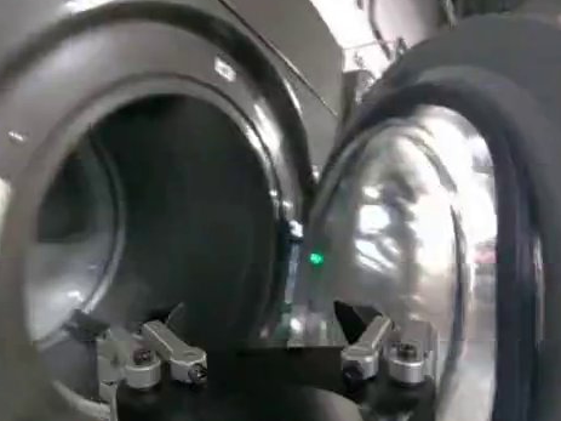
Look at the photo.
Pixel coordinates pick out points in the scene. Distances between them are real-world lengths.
Judging from the image, how far is the point at x=149, y=50 from the point at x=307, y=194?
About 35 centimetres.
Judging by depth only, is the point at x=280, y=64 nearer to the viewer than the point at x=115, y=60?
No.
Distance of the point at x=149, y=50 from camera < 20 centimetres?
No.
